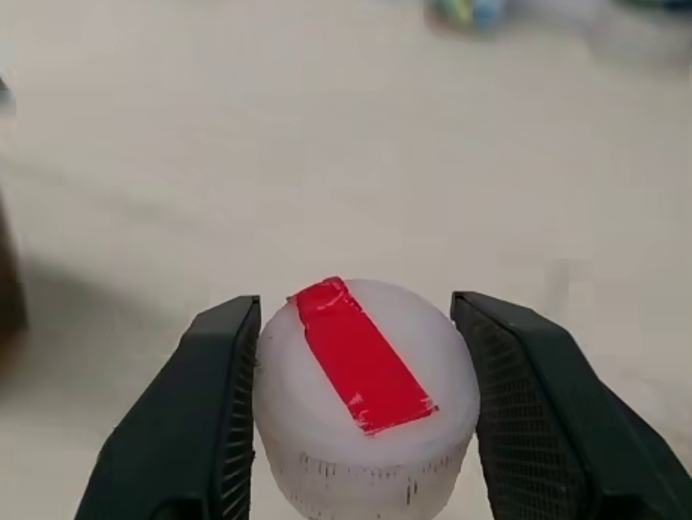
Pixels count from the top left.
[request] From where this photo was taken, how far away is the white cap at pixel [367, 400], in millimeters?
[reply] Roughly 78 mm from the viewpoint.
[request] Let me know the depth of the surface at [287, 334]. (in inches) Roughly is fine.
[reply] About 3 in.
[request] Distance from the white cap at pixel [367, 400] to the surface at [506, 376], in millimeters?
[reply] About 18 mm, straight-line.
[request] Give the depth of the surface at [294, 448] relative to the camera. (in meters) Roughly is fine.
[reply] It's roughly 0.08 m from the lens.
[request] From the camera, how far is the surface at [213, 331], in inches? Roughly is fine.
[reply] Depth: 3 in.
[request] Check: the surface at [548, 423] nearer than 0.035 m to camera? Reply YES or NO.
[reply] NO.
